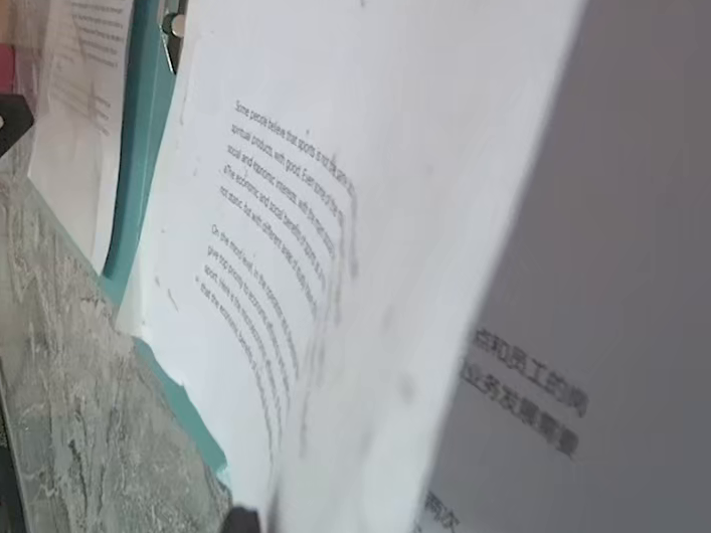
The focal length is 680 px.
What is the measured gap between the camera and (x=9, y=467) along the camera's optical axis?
19.62 inches

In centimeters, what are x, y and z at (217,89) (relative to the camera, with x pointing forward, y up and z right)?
(21.1, 5.5, -4.6)

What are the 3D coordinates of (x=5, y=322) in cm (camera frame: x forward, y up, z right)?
(54.3, -4.4, -29.7)

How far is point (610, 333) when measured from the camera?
0.116 m

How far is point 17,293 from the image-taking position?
19.61 inches

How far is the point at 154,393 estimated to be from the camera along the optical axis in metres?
0.274

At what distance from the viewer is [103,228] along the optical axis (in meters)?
0.315

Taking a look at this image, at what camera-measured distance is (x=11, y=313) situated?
1.687ft

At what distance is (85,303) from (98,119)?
9.3cm

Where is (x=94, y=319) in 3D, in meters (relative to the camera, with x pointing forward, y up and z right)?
(0.340, -0.025, -0.137)

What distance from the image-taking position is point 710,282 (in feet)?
0.339

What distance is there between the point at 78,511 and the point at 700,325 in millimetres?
338

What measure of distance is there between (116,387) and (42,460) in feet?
0.515

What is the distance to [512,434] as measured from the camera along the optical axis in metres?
0.132

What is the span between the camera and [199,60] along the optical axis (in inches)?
8.75
